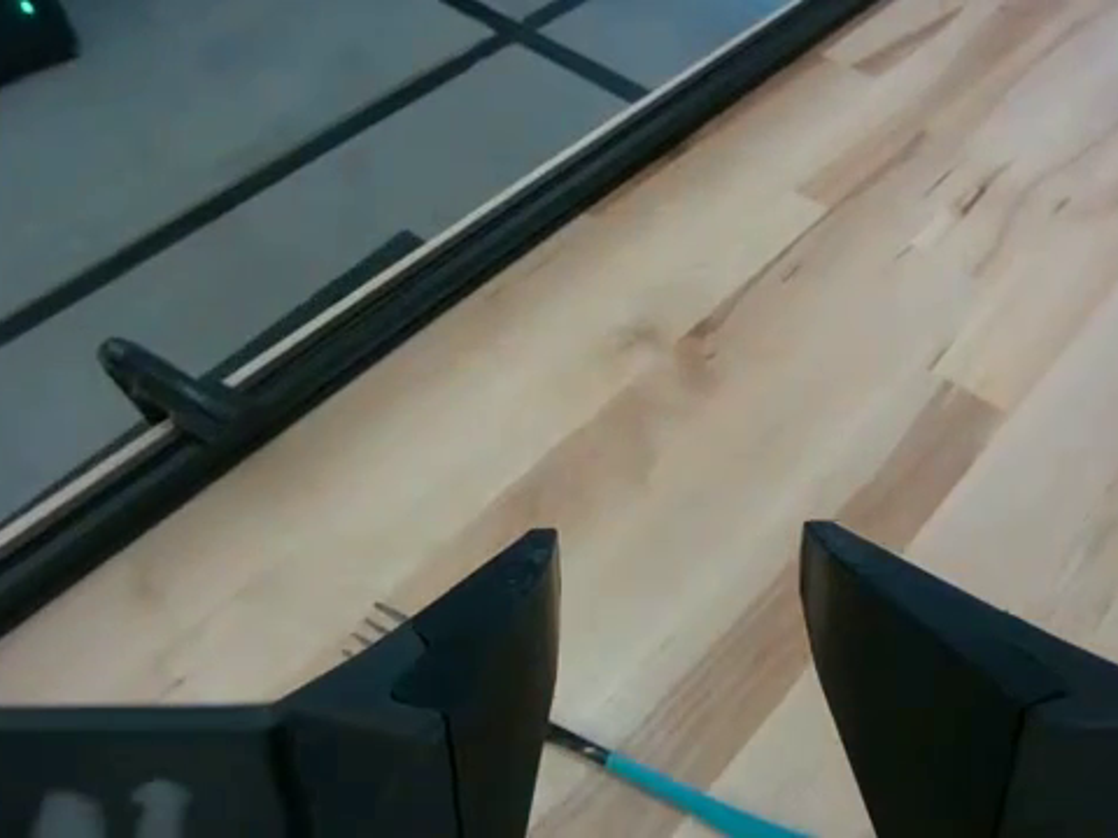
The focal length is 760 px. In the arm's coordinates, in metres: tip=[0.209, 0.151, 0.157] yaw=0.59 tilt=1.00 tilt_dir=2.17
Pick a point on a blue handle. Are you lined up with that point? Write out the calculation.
Blue handle: pixel (657, 783)
Spot straight below the gripper: (652, 797)
Offset right in the image: about 0.002 m
Offset up in the image: about 0.005 m
Image right, in the arm's axes = (cos(yaw), sin(yaw)) = (cos(0.59), sin(0.59)) = (0.831, 0.556)
Image up, in the arm's axes = (-sin(yaw), cos(yaw)) = (-0.556, 0.831)
Move = offset right * image right + offset up * image up = 0.002 * (0.831, 0.556) + 0.005 * (-0.556, 0.831) = (-0.001, 0.005) m
New position = tip + move = (0.209, 0.151) + (-0.001, 0.005) = (0.208, 0.156) m
Length of the move = sqrt((-0.001)^2 + 0.005^2) = 0.005 m
Lined up (within 0.02 m)? 0.005 < 0.02, so yes
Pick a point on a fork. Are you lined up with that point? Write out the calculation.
Fork: pixel (699, 804)
Spot straight below the gripper: (652, 797)
Offset right in the image: about 0.015 m
Offset up in the image: about -0.001 m
Image right, in the arm's axes = (cos(yaw), sin(yaw)) = (cos(0.59), sin(0.59)) = (0.831, 0.556)
Image up, in the arm's axes = (-sin(yaw), cos(yaw)) = (-0.556, 0.831)
Move = offset right * image right + offset up * image up = 0.015 * (0.831, 0.556) + (-0.001) * (-0.556, 0.831) = (0.013, 0.008) m
New position = tip + move = (0.209, 0.151) + (0.013, 0.008) = (0.222, 0.159) m
Length of the move = sqrt(0.013^2 + 0.008^2) = 0.015 m
Lined up (within 0.02 m)? 0.015 < 0.02, so yes
